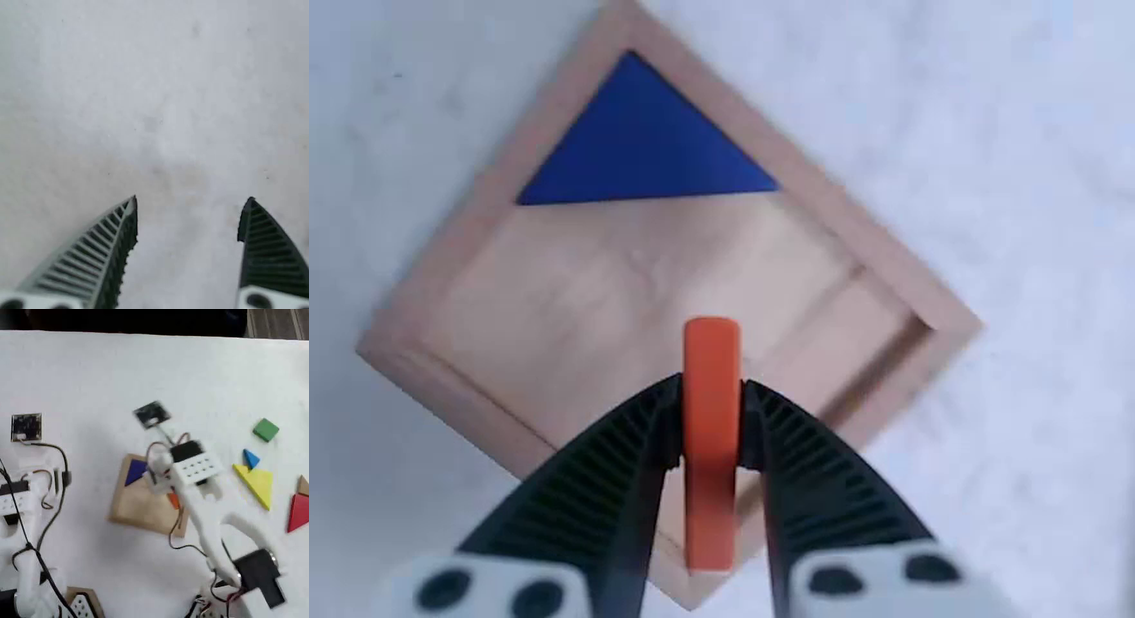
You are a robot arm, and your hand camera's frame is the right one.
Tell me how far into the scene pixel (x=363, y=104) sits, measured from the camera. Roughly is fine. Reply in plain English. It's about 0.15 meters away.
Tell me how far into the scene the dark blue triangle seen at (x=646, y=138) sits, measured from the camera. Roughly is fine. Reply in plain English. It's about 0.15 meters away.
Tell me how far into the scene the square wooden tray seen at (x=463, y=245) sits, measured from the camera. Roughly is fine. Reply in plain English. It's about 0.15 meters away.
